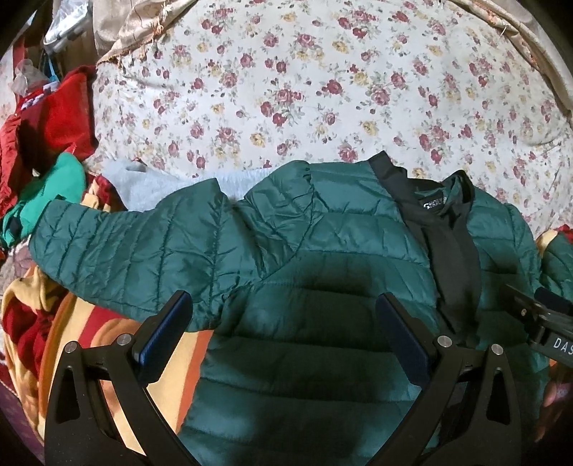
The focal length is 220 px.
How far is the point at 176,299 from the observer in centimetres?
9.3

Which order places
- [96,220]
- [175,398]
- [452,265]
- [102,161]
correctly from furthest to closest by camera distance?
1. [102,161]
2. [96,220]
3. [452,265]
4. [175,398]

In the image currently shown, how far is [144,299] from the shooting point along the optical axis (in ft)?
0.538

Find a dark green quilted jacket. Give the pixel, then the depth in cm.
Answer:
[322,258], 21.5 cm

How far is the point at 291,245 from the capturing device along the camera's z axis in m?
0.232

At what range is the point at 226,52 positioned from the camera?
11.31 inches

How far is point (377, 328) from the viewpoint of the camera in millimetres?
167

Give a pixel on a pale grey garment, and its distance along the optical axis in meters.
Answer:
[143,186], 0.308 meters

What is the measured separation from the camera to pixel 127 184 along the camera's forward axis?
30.0 cm

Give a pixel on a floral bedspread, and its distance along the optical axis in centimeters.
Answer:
[304, 90], 28.6 centimeters

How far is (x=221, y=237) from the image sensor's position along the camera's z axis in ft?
0.661

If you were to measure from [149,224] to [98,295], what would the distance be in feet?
0.355

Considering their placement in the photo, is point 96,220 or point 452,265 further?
point 96,220

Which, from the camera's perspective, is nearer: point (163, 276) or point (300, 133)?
point (163, 276)

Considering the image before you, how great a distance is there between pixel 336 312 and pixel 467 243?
0.195 meters

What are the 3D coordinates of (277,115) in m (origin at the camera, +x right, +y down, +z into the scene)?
(-0.010, -0.184, 0.306)

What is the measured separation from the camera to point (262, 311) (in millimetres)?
174

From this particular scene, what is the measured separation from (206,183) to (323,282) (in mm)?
161

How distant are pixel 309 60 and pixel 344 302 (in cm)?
34.4

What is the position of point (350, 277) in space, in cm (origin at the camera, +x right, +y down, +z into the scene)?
(6.3, 4.0, 20.0)
